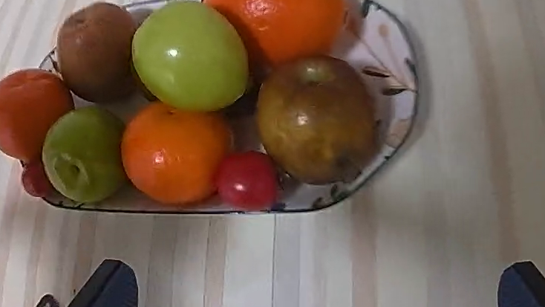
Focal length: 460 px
breadth of the small red fruit at pixel 246,176: 32 mm
less depth (the small red fruit at pixel 246,176 vs the patterned plate at pixel 375,41): the small red fruit
dist the patterned plate at pixel 375,41 to the small red fruit at pixel 246,176: 121 mm
